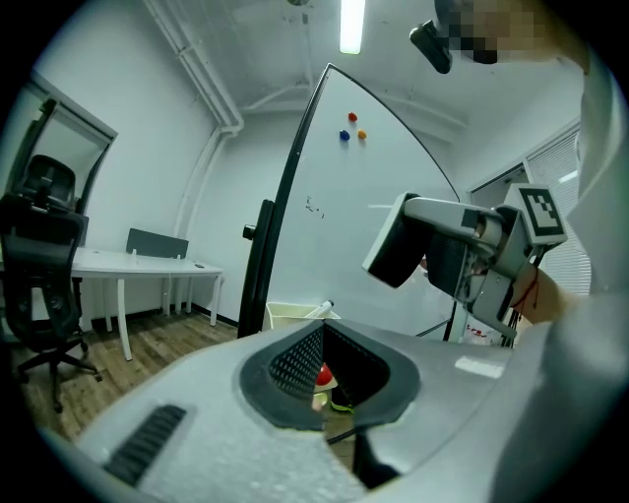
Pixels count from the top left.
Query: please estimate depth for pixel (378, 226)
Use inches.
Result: 14.2
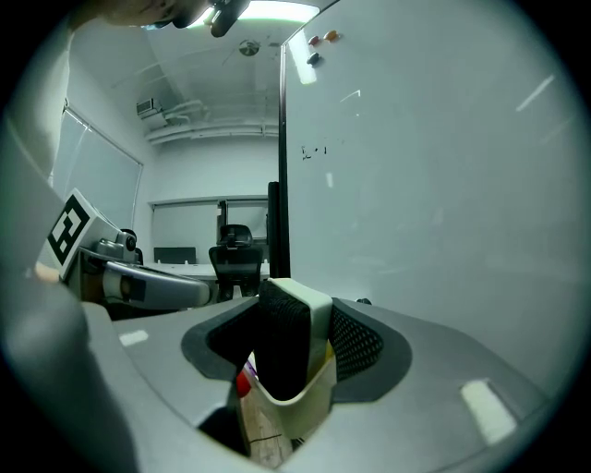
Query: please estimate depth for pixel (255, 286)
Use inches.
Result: 52.1
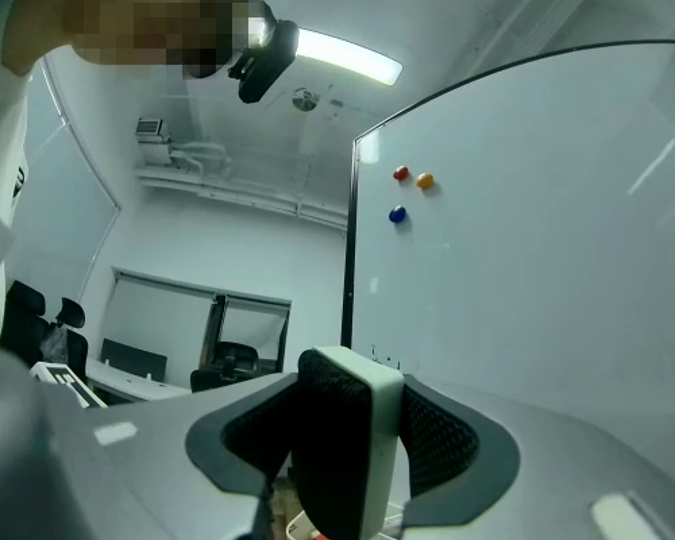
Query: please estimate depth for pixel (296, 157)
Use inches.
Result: 96.1
